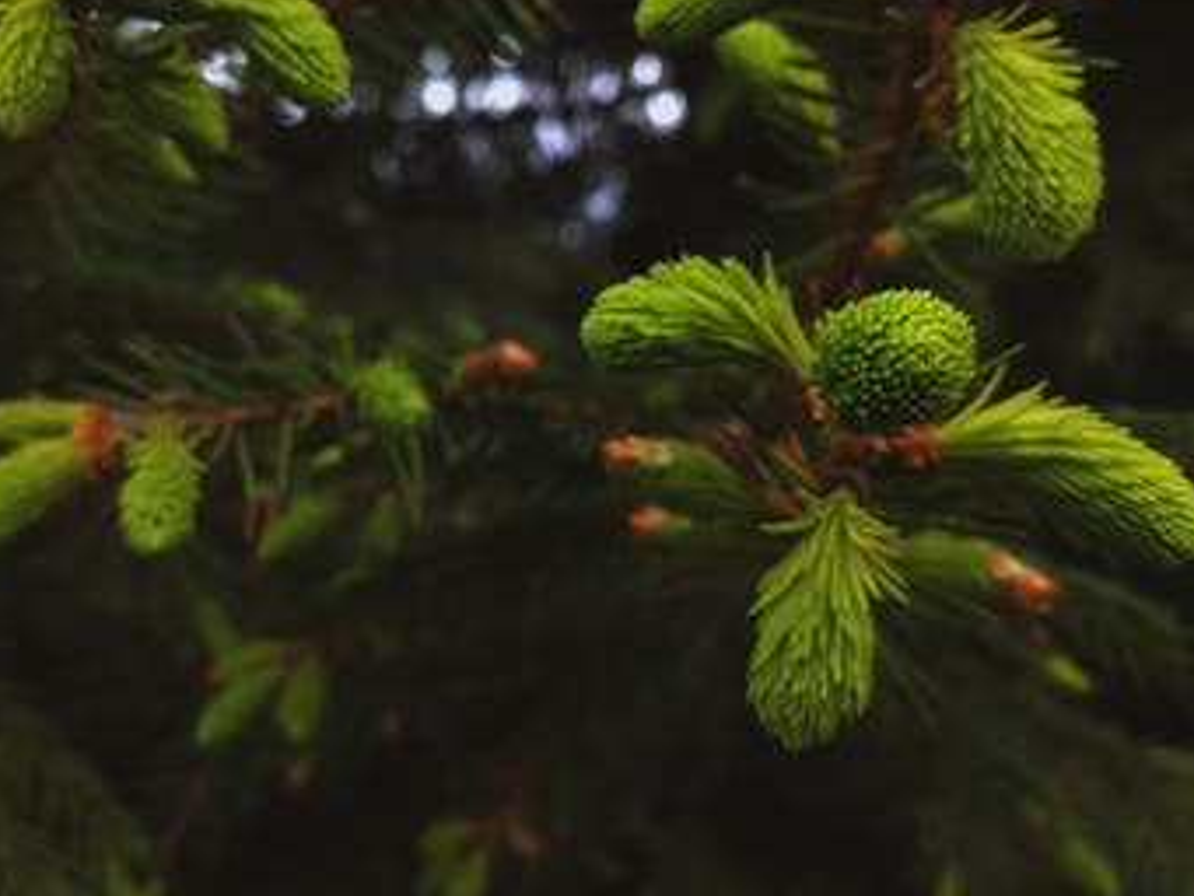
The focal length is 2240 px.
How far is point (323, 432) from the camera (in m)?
0.366
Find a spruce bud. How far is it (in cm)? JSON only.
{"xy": [894, 358], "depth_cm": 27.0}
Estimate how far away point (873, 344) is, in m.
0.272
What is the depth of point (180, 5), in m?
0.301
